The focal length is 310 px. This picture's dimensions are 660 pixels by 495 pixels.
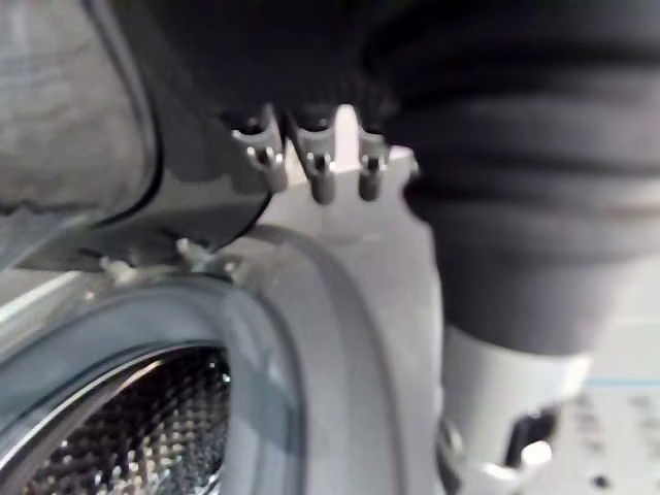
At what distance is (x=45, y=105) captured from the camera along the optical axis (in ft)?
0.343

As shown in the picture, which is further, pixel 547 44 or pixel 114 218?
pixel 114 218

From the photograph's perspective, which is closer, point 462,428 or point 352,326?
point 462,428

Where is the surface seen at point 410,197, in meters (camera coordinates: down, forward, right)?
(-0.012, 0.063, 0.015)

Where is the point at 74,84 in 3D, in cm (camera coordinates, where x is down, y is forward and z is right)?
(-5.8, 10.3, -8.9)

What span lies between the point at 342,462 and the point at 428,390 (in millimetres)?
39

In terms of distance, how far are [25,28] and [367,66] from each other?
0.345 ft

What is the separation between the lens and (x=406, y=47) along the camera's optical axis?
0.052 m

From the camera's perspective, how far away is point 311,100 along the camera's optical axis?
3.05 inches

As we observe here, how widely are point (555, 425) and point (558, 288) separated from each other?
1.52 inches

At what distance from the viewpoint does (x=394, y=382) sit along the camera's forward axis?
0.112 metres

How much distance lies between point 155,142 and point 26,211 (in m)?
0.066

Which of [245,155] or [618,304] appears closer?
[618,304]

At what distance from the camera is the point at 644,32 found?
0.035m

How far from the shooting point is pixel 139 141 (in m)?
0.124

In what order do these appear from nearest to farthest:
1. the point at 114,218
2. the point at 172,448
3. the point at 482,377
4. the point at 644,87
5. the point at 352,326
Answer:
the point at 644,87
the point at 482,377
the point at 352,326
the point at 114,218
the point at 172,448

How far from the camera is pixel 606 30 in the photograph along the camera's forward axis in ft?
0.124

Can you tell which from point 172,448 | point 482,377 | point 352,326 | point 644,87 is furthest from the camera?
point 172,448

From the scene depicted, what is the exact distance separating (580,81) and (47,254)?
0.212m

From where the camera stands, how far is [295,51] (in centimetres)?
6.6

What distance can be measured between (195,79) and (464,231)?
74 mm

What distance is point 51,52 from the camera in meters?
0.094

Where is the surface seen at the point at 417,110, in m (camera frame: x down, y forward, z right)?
(-0.025, 0.054, 0.013)
